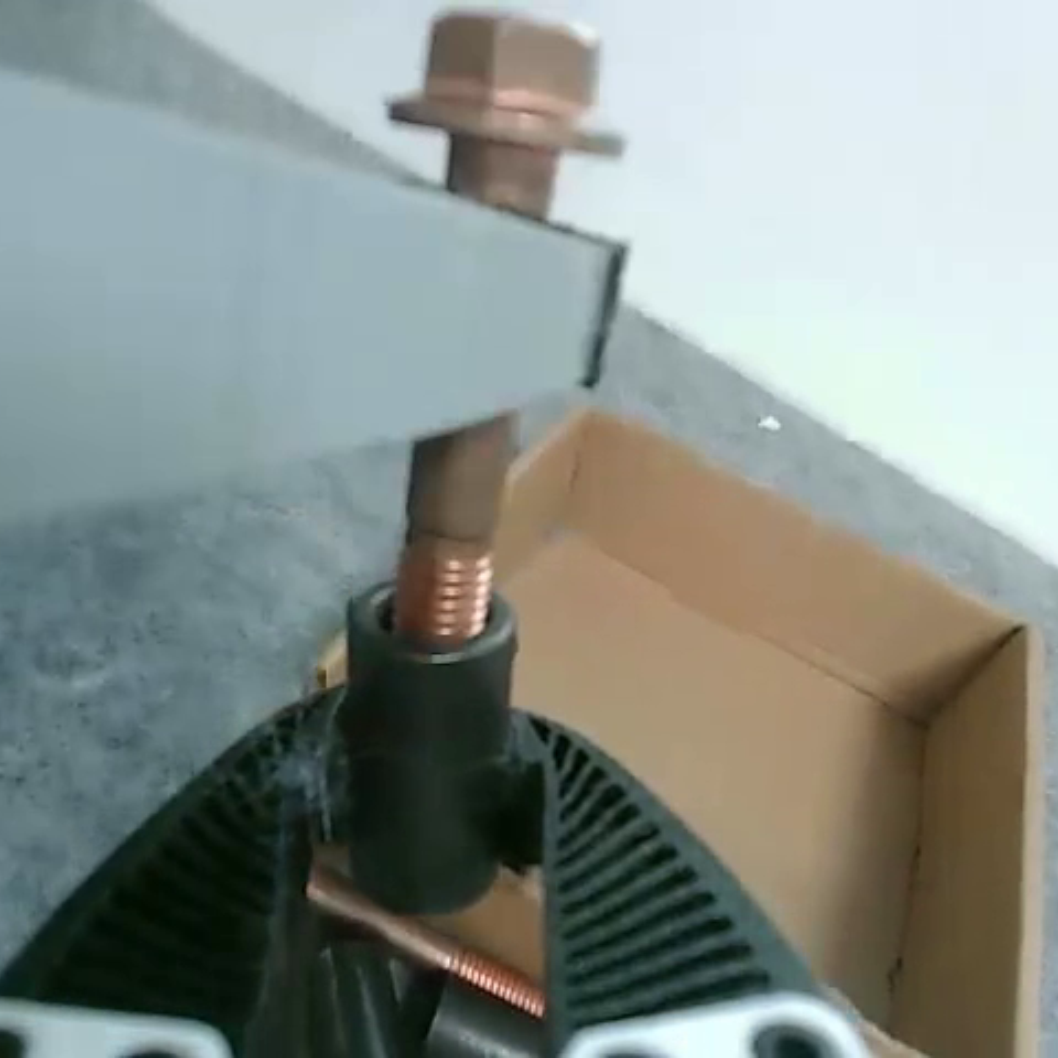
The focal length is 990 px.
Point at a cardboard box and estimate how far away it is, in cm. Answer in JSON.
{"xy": [834, 710], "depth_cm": 31.3}
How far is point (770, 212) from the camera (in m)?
0.45
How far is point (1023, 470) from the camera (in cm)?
42.3
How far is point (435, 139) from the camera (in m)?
0.55
